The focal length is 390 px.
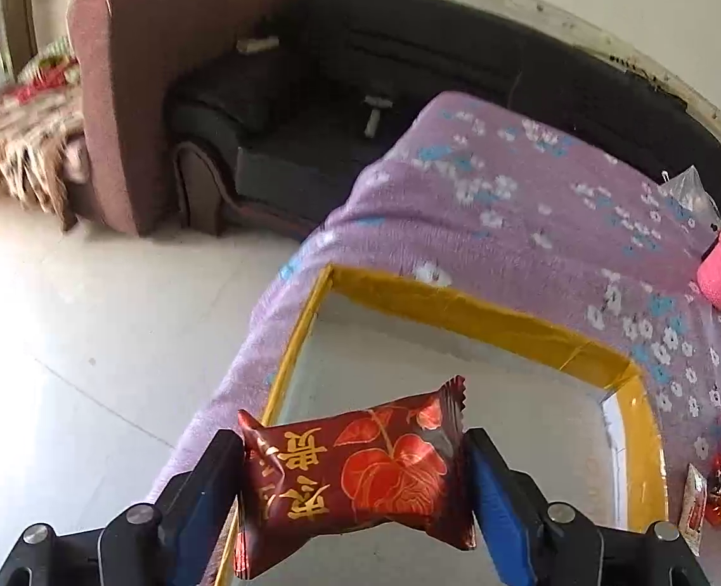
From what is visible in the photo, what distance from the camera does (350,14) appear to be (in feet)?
3.834

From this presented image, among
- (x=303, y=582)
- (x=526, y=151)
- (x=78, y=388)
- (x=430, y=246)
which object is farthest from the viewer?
(x=78, y=388)

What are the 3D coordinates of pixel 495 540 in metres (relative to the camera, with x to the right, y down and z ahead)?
(0.032, 0.055, 0.072)

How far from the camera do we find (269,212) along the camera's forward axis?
45.75 inches

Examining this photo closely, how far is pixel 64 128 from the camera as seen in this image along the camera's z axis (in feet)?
3.253

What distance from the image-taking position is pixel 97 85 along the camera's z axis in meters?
0.776

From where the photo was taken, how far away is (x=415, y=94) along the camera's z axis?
49.81 inches

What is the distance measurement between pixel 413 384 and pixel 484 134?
392mm

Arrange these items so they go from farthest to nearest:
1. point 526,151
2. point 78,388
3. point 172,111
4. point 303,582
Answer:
point 172,111
point 78,388
point 526,151
point 303,582

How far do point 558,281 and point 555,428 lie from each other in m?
0.134

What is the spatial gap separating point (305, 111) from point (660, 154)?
1333 millimetres

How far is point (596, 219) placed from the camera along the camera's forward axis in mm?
406

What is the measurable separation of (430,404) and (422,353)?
12.0cm

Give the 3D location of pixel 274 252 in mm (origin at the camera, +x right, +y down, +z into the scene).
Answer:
(-292, -142, 1306)

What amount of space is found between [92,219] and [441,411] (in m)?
1.554

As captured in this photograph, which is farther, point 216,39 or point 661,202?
point 216,39

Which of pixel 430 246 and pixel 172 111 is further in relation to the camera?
pixel 172 111

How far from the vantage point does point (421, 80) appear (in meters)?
1.238

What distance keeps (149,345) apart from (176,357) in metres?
0.098

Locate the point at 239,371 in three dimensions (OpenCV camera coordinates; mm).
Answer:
(-66, 42, 201)

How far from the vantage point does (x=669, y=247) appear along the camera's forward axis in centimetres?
42.2

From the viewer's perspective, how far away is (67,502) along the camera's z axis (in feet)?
2.215

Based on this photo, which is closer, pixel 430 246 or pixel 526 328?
pixel 526 328
